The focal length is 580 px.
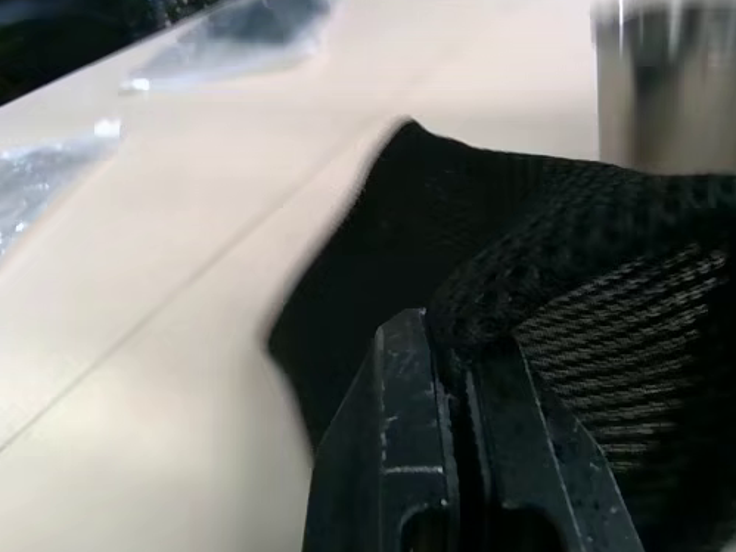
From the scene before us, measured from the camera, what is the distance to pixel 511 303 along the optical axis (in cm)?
7.2

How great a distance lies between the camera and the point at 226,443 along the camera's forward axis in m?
0.185

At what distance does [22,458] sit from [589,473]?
0.201m

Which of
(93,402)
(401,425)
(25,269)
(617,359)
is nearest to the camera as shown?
(401,425)

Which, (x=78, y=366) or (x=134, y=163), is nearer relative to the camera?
(x=78, y=366)

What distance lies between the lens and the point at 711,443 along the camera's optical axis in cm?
9.0

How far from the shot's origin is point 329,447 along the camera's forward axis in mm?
64

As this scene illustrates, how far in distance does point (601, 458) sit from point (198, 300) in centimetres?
21.4

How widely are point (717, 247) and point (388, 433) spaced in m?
0.059

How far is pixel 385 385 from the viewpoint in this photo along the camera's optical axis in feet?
0.216

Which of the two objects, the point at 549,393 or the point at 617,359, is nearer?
the point at 549,393

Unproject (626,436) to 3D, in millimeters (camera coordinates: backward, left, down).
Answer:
(-95, -43, 27)

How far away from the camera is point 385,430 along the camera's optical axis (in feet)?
0.199

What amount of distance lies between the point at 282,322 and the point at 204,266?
7.2 cm

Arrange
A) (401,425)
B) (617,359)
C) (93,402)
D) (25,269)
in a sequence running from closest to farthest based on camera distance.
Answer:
1. (401,425)
2. (617,359)
3. (93,402)
4. (25,269)

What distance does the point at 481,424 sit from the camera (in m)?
0.064

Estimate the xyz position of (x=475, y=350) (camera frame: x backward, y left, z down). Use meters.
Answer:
(-0.072, -0.013, 0.009)

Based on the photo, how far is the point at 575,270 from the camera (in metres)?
0.071

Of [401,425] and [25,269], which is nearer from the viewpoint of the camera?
[401,425]

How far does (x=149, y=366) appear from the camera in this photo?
0.225 metres

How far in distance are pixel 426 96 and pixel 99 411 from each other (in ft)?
0.939

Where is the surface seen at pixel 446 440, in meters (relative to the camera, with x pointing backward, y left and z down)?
(-0.061, -0.008, 0.017)

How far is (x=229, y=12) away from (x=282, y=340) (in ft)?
1.757
